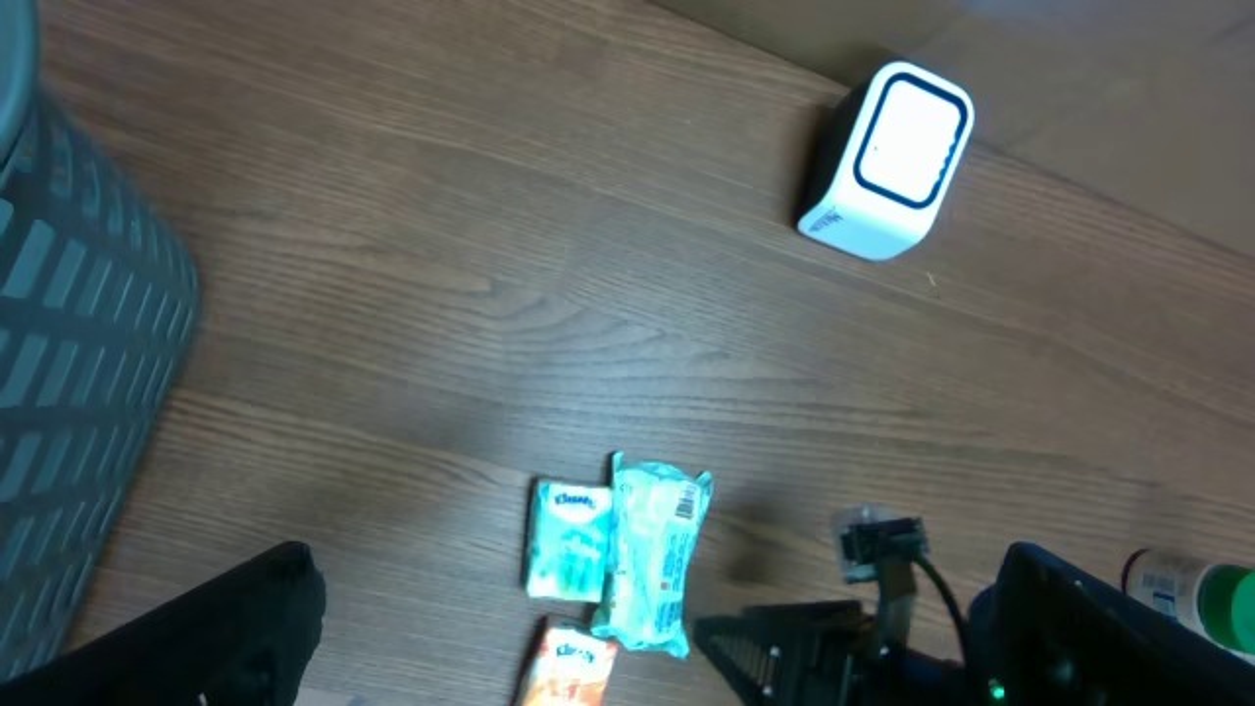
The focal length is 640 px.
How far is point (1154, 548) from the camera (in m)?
0.58
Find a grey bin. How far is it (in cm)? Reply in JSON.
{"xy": [99, 273], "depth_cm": 25.8}
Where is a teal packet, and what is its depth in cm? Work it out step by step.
Position in the image: (659, 497)
Opposite edges: (637, 649), (663, 463)
Size in the image = √((663 - 637)² + (649 - 463)²) = 188 px
Real size ≈ 12.5 cm
Distance = focal length × real size / size in the image = 640 × 12.5 / 188 = 42.6 cm
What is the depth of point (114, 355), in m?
0.29
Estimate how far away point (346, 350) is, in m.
0.42
